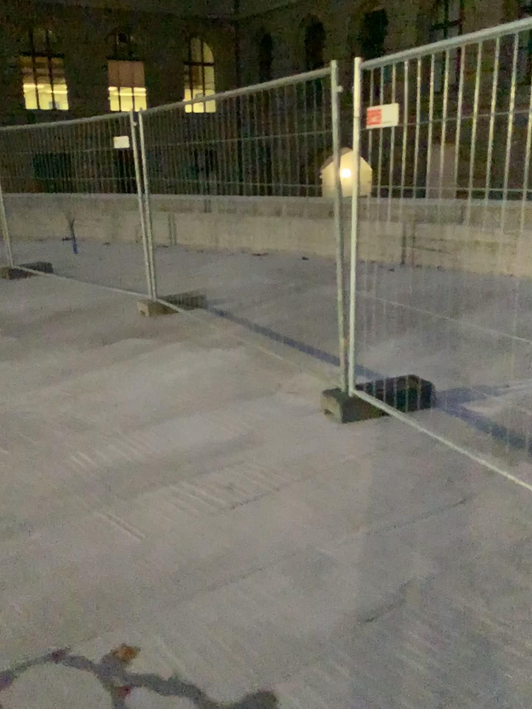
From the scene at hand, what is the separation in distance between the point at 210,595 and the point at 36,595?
63 centimetres

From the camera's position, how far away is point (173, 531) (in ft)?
9.74

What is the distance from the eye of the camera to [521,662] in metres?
2.12

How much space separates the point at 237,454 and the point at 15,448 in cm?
123

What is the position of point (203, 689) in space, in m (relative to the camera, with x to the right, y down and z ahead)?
(-0.18, 0.98, 2.07)

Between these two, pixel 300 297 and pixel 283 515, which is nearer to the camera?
pixel 283 515

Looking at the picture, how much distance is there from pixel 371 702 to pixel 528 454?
197 centimetres

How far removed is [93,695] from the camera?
80.9 inches

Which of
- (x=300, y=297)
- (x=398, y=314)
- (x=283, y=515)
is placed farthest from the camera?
(x=300, y=297)

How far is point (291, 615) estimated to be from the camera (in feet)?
7.85

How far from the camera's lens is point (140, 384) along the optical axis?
482 centimetres

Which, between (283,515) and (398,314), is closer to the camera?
(283,515)

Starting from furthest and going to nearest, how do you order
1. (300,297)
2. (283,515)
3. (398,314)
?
(300,297)
(398,314)
(283,515)

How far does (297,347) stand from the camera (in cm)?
477

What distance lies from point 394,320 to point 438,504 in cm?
102

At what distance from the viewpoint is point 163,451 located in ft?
12.4

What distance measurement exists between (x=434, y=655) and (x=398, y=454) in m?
1.56

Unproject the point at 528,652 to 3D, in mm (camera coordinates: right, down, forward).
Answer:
(805, 913, 2156)

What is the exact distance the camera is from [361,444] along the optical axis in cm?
380

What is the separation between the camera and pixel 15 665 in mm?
2189

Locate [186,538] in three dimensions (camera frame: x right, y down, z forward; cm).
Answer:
(-33, 76, 292)

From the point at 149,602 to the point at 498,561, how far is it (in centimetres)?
129
